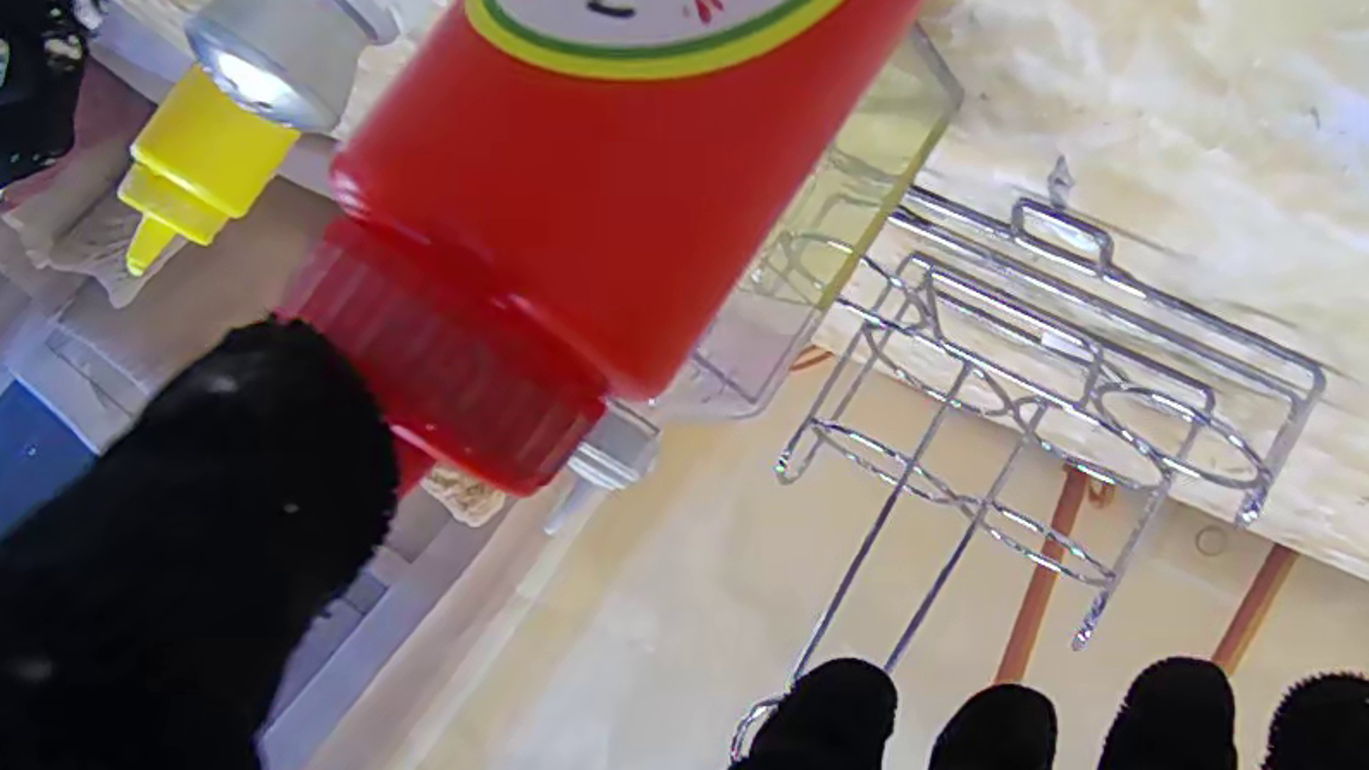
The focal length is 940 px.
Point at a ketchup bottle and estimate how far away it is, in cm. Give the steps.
Location: (577, 161)
Opposite edges: (461, 1), (777, 215)
Span in pixels = √((777 − 461)² + (215 − 1)²) = 382 px
Actual span ≈ 3.8 cm
Distance = focal length × actual span / span in pixels = 940 × 3.8 / 382 = 9.4 cm
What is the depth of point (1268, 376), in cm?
27.4
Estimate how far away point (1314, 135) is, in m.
0.179
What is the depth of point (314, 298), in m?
0.088
